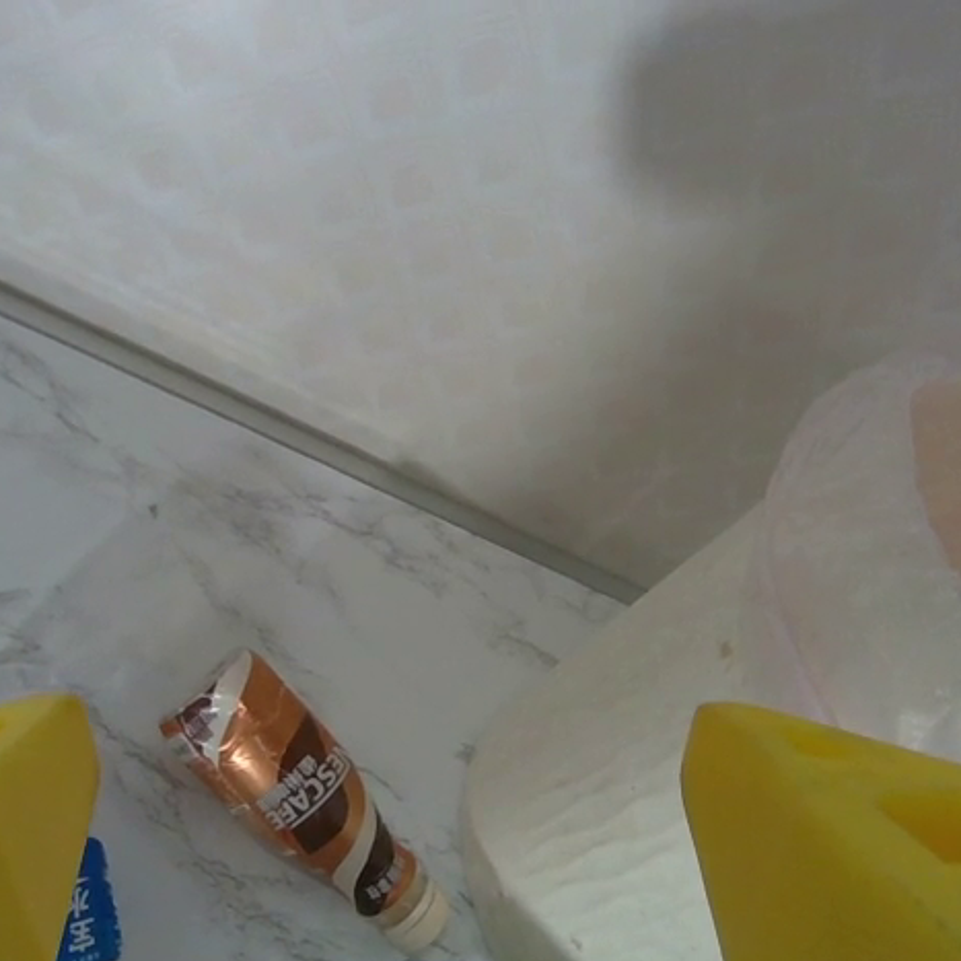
From end to end, how long is the brown bottle at (x=299, y=793)?

Maybe 16.5 cm.

What's the grasp width for the brown bottle at (x=299, y=793)?

Close to 4.7 cm.

How far does the camera sit from the brown bottle at (x=299, y=793)?

Maybe 36.0 cm.

